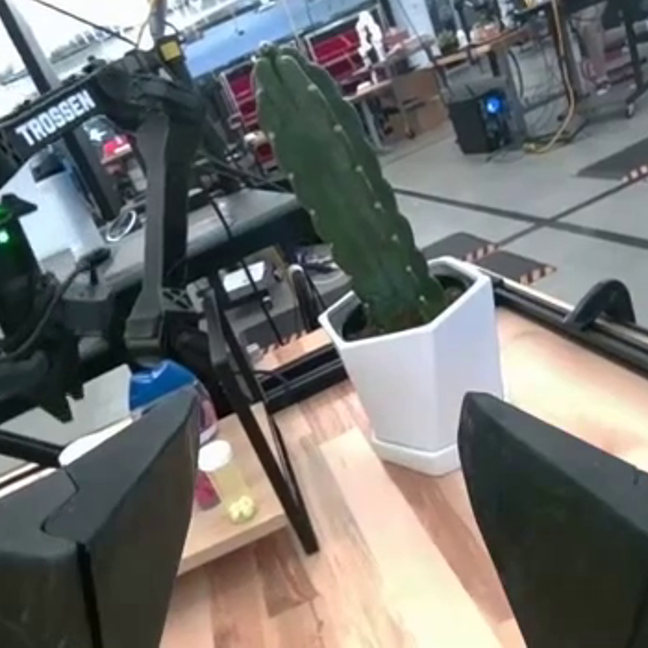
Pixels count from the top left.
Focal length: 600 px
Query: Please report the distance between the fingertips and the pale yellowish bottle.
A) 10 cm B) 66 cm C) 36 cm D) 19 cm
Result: C) 36 cm
